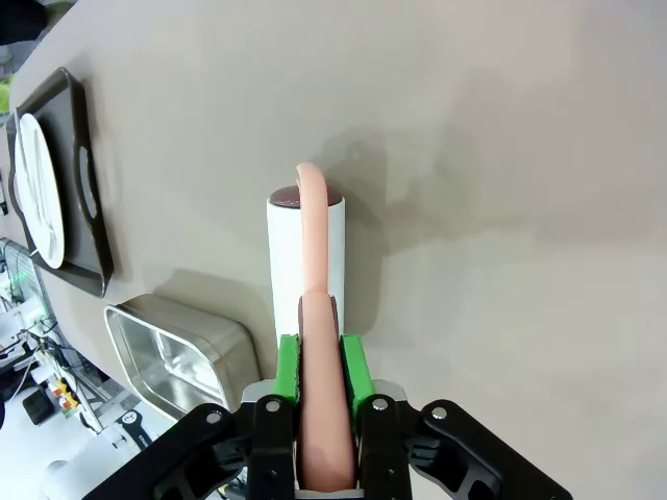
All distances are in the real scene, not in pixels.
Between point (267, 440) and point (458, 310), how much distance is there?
154 mm

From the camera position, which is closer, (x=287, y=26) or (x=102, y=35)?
(x=287, y=26)

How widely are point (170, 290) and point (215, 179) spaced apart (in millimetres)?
152

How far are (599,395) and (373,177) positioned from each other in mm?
194

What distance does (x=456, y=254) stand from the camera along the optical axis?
0.660 feet

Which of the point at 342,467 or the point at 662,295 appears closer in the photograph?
the point at 342,467

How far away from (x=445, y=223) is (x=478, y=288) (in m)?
0.04

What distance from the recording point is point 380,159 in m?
0.20

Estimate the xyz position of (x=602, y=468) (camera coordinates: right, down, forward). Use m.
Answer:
(0.194, 0.153, 0.193)

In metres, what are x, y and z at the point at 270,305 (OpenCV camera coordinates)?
(-0.050, 0.038, 0.293)

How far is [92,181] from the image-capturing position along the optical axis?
370mm

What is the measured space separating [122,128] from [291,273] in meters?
0.26

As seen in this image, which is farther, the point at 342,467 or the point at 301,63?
the point at 301,63

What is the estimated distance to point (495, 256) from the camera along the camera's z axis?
190mm

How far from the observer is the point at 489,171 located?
0.577ft

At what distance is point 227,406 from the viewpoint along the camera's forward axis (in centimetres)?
27.8

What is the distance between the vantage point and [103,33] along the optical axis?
28.5 centimetres

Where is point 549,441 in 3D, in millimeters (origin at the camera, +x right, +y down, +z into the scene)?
(148, 127, 210)

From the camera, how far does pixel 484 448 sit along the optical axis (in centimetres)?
8.6

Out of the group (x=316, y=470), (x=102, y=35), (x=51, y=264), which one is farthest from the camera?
(x=51, y=264)

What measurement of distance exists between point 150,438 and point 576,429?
2.559 feet

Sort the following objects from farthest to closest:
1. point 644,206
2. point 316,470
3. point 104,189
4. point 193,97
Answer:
point 104,189
point 193,97
point 644,206
point 316,470

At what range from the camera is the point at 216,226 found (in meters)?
0.29
